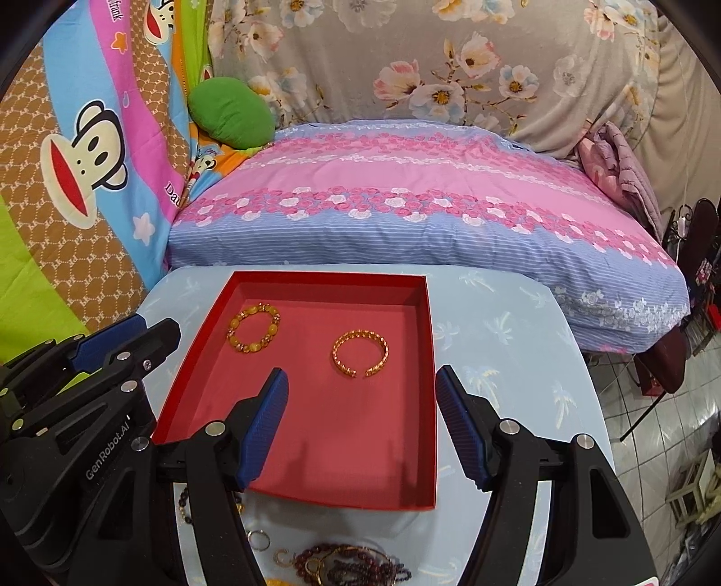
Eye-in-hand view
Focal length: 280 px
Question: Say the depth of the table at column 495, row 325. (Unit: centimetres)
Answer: The table at column 495, row 325 lies at roughly 31.6 cm from the camera.

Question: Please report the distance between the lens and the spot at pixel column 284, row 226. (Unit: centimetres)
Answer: The z-distance from the camera to the spot at pixel column 284, row 226 is 43.2 cm.

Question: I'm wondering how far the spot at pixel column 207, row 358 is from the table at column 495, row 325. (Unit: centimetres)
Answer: The distance separating the table at column 495, row 325 and the spot at pixel column 207, row 358 is roughly 34.3 cm.

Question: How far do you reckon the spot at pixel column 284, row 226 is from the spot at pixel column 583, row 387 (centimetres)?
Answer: Taking depth into account, the spot at pixel column 284, row 226 and the spot at pixel column 583, row 387 are 48.8 cm apart.

